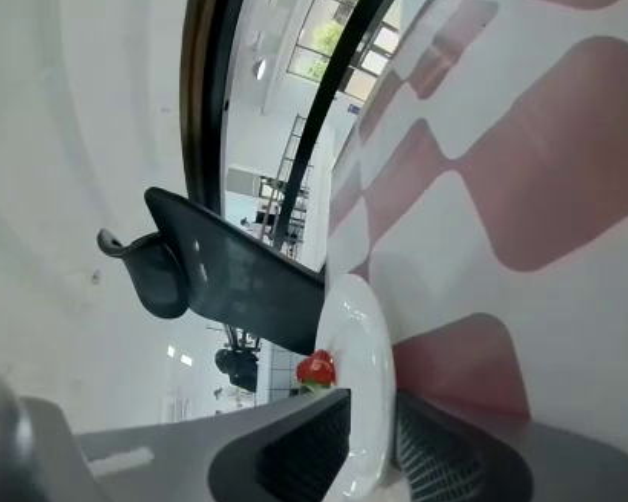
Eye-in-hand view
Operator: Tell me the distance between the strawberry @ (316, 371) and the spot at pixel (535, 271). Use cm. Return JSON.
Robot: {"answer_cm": 17.5}
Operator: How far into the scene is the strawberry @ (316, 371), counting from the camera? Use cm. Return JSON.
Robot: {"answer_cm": 18.1}
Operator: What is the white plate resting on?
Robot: It is on a surface with a red and white checkered pattern.
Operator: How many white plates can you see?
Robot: There is one white plate.
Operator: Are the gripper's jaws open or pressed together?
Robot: Open
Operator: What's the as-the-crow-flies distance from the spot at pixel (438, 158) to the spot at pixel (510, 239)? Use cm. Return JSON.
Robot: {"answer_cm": 7.4}
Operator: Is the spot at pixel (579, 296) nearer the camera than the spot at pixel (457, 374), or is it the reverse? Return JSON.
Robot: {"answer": "spot at pixel (579, 296)"}
